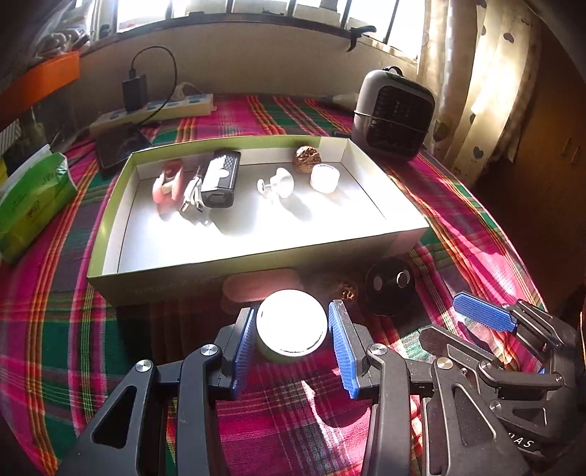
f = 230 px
If this image were a map with north pointing up, which of the black round gadget or the black charger would lie further north?
the black charger
If you packed items into a bag while scanning the picture left to right, would the power strip go in after the black round gadget?
no
If this photo were mirrored horizontally, which would appear on the left, the power strip or the black round gadget?
the black round gadget
Of the black round gadget and the black charger, is the black round gadget the one that isn't nearer the camera?
no
Could the gripper sweep through the whole left half of the photo and hit the black charger?
yes
A curtain is raised over the photo from its bottom edge. Which of the black round gadget or the power strip gets covered first?
the black round gadget
